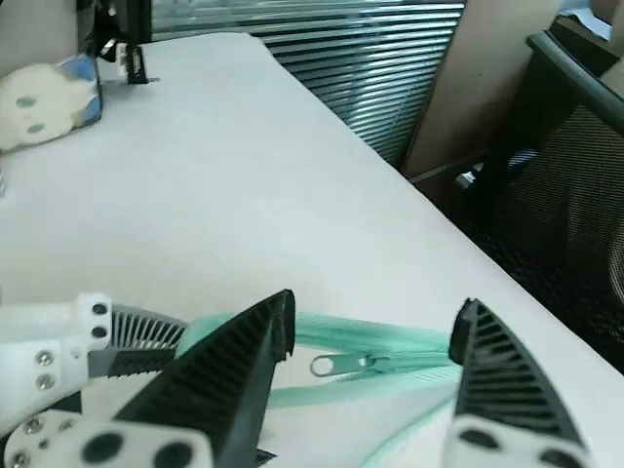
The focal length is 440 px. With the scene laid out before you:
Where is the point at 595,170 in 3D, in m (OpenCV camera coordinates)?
(0.344, -0.081, 0.555)

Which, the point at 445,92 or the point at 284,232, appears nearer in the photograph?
the point at 284,232

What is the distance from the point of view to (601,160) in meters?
0.543

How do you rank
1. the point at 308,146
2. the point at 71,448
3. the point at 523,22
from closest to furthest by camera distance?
1. the point at 71,448
2. the point at 308,146
3. the point at 523,22

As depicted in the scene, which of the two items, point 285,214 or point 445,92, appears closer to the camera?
point 285,214

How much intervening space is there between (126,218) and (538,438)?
42.0 cm

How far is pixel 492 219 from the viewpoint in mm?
767

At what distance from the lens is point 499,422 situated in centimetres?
8.3

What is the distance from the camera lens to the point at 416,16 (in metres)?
1.020

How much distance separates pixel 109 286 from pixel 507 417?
0.366 metres

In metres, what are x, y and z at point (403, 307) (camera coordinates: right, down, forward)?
(0.082, 0.073, 0.441)

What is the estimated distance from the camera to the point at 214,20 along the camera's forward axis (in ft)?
2.480

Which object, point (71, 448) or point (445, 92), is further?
point (445, 92)

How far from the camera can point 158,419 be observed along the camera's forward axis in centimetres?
8.3

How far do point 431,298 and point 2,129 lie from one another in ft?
1.469

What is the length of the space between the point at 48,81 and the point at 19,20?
0.060 meters

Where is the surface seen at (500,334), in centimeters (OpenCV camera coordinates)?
(4.5, 2.5, 11.2)

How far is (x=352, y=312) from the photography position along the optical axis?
0.423m

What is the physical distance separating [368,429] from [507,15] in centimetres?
108.1

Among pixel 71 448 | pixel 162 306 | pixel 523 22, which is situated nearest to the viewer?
pixel 71 448

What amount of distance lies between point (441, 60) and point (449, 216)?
49.3 centimetres

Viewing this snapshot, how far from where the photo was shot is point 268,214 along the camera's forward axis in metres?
0.478

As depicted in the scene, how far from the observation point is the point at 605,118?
0.467m
